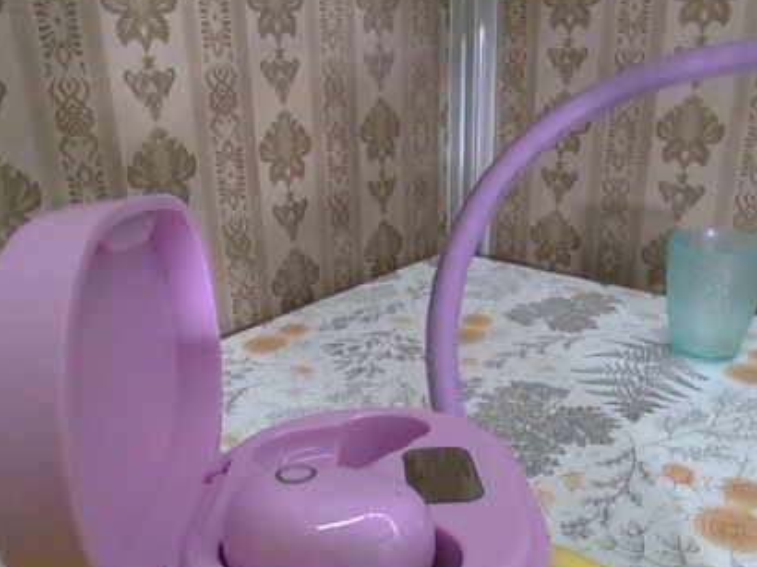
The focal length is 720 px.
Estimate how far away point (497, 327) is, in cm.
67.8
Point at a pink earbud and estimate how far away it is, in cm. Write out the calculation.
Pixel: (351, 530)
Edges: (228, 510), (434, 545)
Size in the image = √((434 - 228)² + (545 - 510)²) = 209 px
True size ≈ 2.0 cm
Depth = focal length × true size / size in the image = 720 × 2.0 / 209 = 6.9 cm
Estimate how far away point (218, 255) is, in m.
0.674
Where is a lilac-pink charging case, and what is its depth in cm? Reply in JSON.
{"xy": [104, 481], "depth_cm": 7.6}
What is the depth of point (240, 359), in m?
0.635
